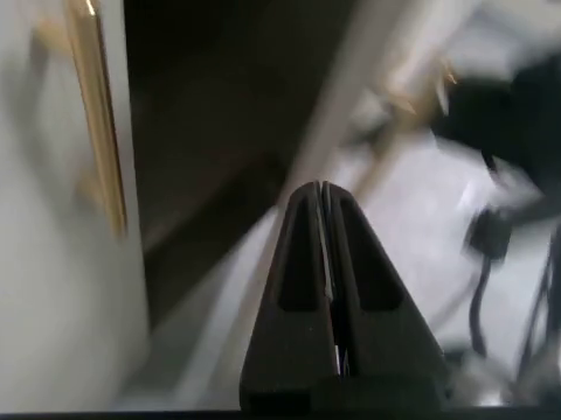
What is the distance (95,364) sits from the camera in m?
0.41

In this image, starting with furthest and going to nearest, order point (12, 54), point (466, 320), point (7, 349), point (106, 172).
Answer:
point (466, 320) → point (7, 349) → point (106, 172) → point (12, 54)

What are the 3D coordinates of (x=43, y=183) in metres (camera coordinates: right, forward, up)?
(-0.102, 0.166, 0.011)

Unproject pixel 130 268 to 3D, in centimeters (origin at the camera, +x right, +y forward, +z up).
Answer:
(-12.8, 32.8, -5.0)

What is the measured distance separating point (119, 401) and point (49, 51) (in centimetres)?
68.4

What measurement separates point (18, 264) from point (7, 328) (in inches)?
2.19

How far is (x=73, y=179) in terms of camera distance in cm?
18.2

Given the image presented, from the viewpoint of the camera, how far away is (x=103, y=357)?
420 mm

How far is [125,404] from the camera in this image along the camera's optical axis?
65.5 cm

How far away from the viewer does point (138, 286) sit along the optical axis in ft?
1.23

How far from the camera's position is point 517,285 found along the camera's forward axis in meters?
1.06

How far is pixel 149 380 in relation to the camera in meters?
0.68

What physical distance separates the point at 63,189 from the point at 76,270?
8.5cm

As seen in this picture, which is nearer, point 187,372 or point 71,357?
point 71,357

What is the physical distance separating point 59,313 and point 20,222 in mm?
118

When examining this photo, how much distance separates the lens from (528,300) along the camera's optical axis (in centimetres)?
104.3

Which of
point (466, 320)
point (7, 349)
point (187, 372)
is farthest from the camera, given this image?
point (466, 320)

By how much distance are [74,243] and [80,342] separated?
152 millimetres

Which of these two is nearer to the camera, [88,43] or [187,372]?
[88,43]

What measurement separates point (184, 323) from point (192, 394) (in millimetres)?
135

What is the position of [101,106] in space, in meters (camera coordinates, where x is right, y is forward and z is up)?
(-0.063, 0.135, 0.036)

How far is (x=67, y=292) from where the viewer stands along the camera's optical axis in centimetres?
25.2

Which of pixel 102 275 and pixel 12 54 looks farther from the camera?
pixel 102 275
